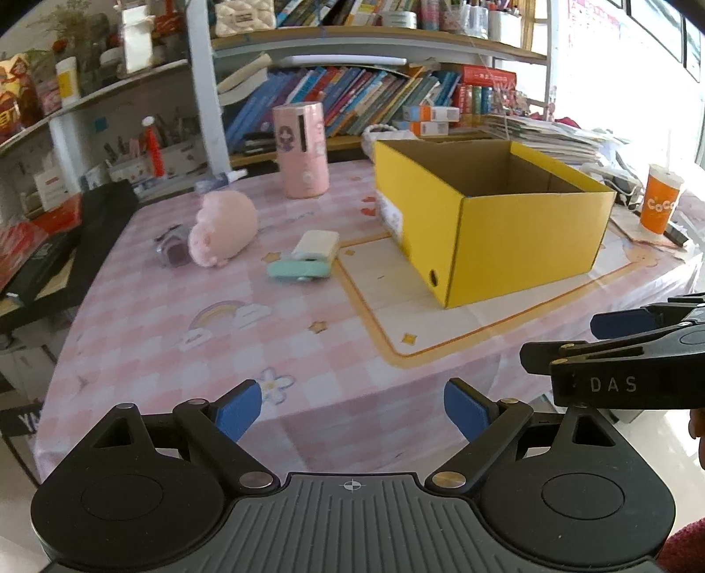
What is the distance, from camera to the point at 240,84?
564mm

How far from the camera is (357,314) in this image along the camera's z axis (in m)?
0.315

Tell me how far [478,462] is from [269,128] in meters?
0.797

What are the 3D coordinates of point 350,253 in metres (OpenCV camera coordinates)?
(-0.004, -0.062, 0.398)

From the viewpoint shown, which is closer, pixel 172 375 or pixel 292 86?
pixel 172 375

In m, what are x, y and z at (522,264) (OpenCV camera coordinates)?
(0.172, -0.041, 0.304)

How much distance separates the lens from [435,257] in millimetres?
310

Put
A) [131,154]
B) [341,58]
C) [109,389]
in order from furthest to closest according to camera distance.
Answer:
[131,154], [341,58], [109,389]

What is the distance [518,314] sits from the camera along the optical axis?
30.6 centimetres

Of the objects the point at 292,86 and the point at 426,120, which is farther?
the point at 426,120

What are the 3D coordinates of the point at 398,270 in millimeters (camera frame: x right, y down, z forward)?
(50, -38, 367)

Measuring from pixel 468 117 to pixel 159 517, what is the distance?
3.365ft

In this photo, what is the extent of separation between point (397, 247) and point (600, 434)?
14.04 inches

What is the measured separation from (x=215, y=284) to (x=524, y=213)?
1.103 feet

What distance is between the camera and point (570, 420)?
0.075m

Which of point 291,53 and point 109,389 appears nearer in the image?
point 109,389

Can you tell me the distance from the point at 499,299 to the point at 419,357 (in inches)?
4.72

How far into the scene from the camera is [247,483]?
58 millimetres

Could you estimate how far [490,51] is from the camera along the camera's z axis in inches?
26.97

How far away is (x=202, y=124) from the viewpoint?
554 millimetres

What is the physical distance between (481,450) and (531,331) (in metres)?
0.260

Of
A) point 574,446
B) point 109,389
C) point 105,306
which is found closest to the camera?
point 574,446

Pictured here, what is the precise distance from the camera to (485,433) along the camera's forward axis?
0.076 metres
